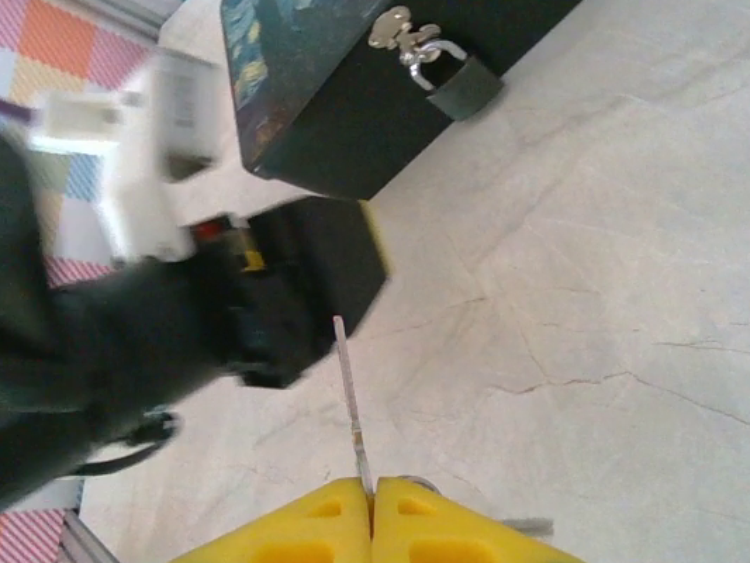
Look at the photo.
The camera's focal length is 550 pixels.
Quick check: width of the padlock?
3.0 cm
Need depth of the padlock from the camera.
29.0 cm
